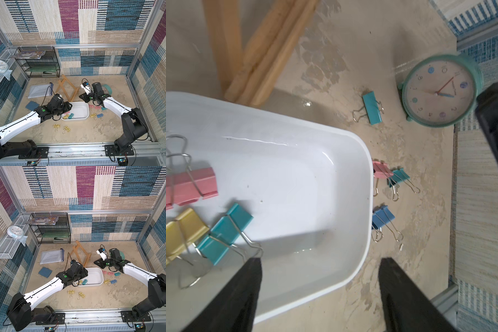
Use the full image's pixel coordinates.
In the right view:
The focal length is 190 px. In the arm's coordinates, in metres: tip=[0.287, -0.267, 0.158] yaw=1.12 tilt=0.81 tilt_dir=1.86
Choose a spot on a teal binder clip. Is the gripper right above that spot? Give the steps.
Teal binder clip: at (225, 233)
Going straight down, the gripper lands at: (250, 218)
Offset right in the picture ≈ -0.022 m
Offset up in the picture ≈ -0.010 m
Picture right, in the arm's axes = (cos(yaw), sin(yaw)) = (cos(1.12), sin(1.12)) = (0.436, 0.900)
Picture up, in the arm's axes = (-sin(yaw), cos(yaw)) = (-0.900, 0.436)
Move = offset right × picture right + offset up × picture up = -0.022 × (0.436, 0.900) + (-0.010) × (-0.900, 0.436) = (-0.001, -0.024) m
Target = tip + move = (0.287, -0.267) + (-0.001, -0.024) = (0.286, -0.291) m
Distance to move = √((-0.001)² + (-0.024)²) = 0.024 m
Lined up (within 0.02 m)? 0.024 ≥ 0.02, so no
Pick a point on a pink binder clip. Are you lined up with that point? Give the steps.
Pink binder clip: at (180, 186)
Going straight down, the gripper lands at: (250, 218)
Offset right in the picture ≈ -0.057 m
Offset up in the picture ≈ 0.033 m
Picture right, in the arm's axes = (cos(yaw), sin(yaw)) = (cos(1.12), sin(1.12)) = (0.436, 0.900)
Picture up, in the arm's axes = (-sin(yaw), cos(yaw)) = (-0.900, 0.436)
Move = offset right × picture right + offset up × picture up = -0.057 × (0.436, 0.900) + 0.033 × (-0.900, 0.436) = (-0.055, -0.037) m
Target = tip + move = (0.287, -0.267) + (-0.055, -0.037) = (0.232, -0.304) m
Distance to move = √((-0.055)² + (-0.037)²) = 0.066 m
Lined up (within 0.02 m)? 0.066 ≥ 0.02, so no
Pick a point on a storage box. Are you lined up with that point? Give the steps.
Storage box: at (284, 161)
Going straight down, the gripper lands at: (250, 218)
Offset right in the picture ≈ 0.044 m
Offset up in the picture ≈ 0.058 m
Picture right, in the arm's axes = (cos(yaw), sin(yaw)) = (cos(1.12), sin(1.12)) = (0.436, 0.900)
Picture up, in the arm's axes = (-sin(yaw), cos(yaw)) = (-0.900, 0.436)
Move = offset right × picture right + offset up × picture up = 0.044 × (0.436, 0.900) + 0.058 × (-0.900, 0.436) = (-0.033, 0.065) m
Target = tip + move = (0.287, -0.267) + (-0.033, 0.065) = (0.254, -0.202) m
Distance to move = √((-0.033)² + 0.065²) = 0.073 m
Lined up (within 0.02 m)? 0.073 ≥ 0.02, so no
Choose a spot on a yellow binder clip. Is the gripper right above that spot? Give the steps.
Yellow binder clip: at (167, 243)
Going straight down, the gripper lands at: (250, 218)
Offset right in the picture ≈ -0.065 m
Offset up in the picture ≈ -0.010 m
Picture right, in the arm's axes = (cos(yaw), sin(yaw)) = (cos(1.12), sin(1.12)) = (0.436, 0.900)
Picture up, in the arm's axes = (-sin(yaw), cos(yaw)) = (-0.900, 0.436)
Move = offset right × picture right + offset up × picture up = -0.065 × (0.436, 0.900) + (-0.010) × (-0.900, 0.436) = (-0.019, -0.063) m
Target = tip + move = (0.287, -0.267) + (-0.019, -0.063) = (0.268, -0.330) m
Distance to move = √((-0.019)² + (-0.063)²) = 0.066 m
Lined up (within 0.02 m)? 0.066 ≥ 0.02, so no
